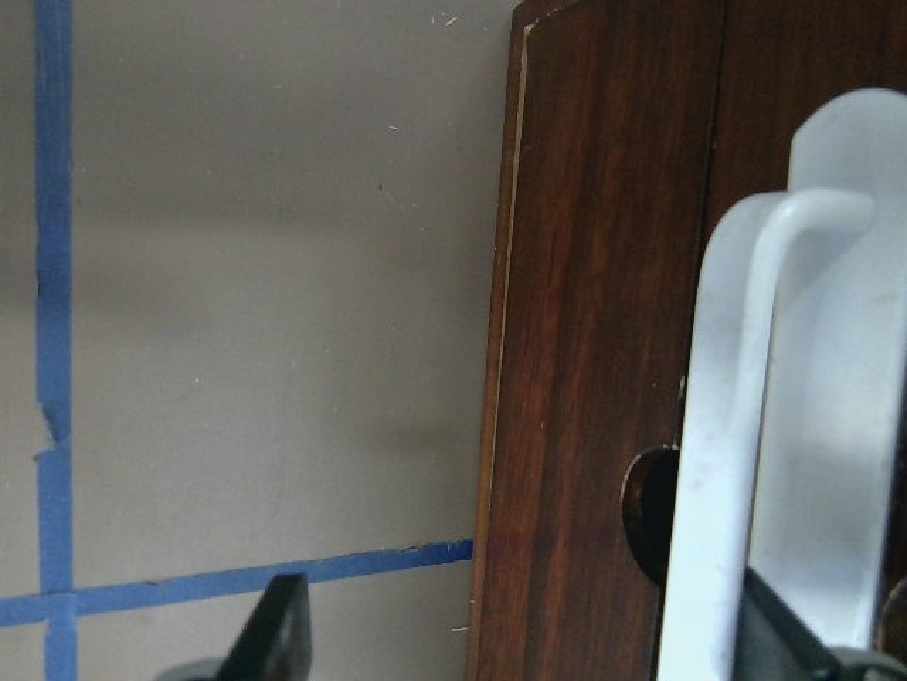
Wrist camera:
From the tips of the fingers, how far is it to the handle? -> 0.098 meters
